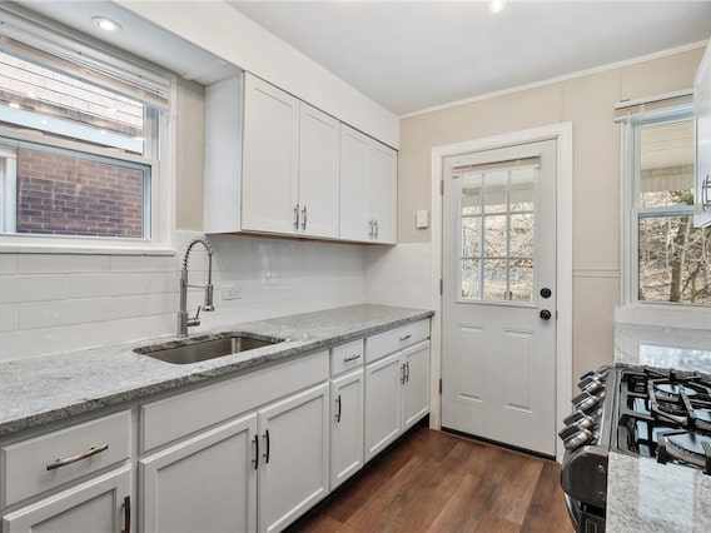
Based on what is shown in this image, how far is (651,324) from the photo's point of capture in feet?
7.57

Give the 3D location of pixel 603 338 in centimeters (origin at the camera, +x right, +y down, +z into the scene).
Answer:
(154, 45, 246)

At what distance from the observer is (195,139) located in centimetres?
210

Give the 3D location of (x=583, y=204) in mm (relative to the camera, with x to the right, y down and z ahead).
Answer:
(1451, -393, 2517)

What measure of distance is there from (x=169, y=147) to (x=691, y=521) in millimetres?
2236

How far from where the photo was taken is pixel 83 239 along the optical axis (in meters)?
1.71

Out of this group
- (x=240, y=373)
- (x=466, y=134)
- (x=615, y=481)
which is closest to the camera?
(x=615, y=481)

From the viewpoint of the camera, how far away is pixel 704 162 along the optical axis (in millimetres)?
1558

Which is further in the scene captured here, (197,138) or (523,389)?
(523,389)

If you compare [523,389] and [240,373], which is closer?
[240,373]

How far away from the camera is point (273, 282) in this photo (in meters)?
2.55

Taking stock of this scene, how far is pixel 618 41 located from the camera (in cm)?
219

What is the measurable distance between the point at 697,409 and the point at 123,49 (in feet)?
8.21

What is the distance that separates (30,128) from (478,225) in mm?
2588

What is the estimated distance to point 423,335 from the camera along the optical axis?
295cm

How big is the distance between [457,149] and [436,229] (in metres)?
0.62

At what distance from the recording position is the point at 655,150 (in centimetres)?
239

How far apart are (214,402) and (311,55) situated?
197 cm

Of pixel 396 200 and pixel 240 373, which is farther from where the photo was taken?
pixel 396 200

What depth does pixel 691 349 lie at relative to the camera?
1.73 m

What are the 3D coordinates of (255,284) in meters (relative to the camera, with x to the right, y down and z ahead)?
(-0.62, 0.11, 2.42)

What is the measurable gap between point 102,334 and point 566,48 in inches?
111

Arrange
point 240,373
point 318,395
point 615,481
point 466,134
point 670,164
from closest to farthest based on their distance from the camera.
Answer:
point 615,481
point 240,373
point 318,395
point 670,164
point 466,134
